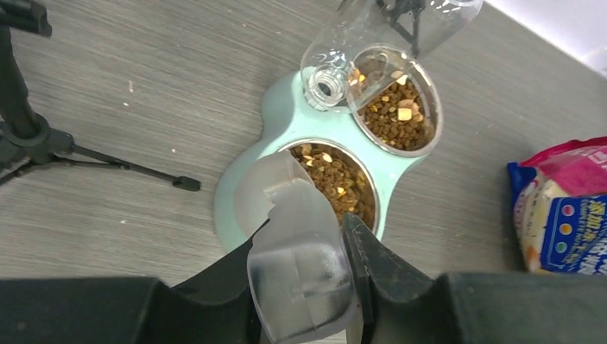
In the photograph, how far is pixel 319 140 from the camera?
13.49 inches

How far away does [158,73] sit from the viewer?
350 millimetres

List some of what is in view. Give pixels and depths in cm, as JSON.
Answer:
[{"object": "scoop", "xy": [287, 194], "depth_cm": 13.4}, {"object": "mid-frame bowl", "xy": [370, 190], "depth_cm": 35.3}]

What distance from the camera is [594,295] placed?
3.2 centimetres

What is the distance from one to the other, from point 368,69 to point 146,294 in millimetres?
282

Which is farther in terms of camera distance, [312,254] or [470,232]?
[470,232]

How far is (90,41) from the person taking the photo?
332 millimetres

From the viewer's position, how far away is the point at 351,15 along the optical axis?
0.874ft

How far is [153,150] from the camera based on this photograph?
1.081 ft

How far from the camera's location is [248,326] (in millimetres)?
70

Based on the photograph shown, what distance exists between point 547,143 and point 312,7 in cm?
44.5

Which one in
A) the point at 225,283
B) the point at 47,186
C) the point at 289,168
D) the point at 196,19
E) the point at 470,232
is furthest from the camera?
the point at 470,232

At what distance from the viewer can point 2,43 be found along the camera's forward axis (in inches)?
5.87

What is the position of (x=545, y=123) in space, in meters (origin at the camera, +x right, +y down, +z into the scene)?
(0.410, -0.083, 0.610)

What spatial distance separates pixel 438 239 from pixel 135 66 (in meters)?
0.372

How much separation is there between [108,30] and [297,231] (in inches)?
13.06

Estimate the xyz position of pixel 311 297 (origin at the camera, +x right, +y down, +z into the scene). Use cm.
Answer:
(0.2, 2.9, 8.6)

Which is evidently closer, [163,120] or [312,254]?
[312,254]
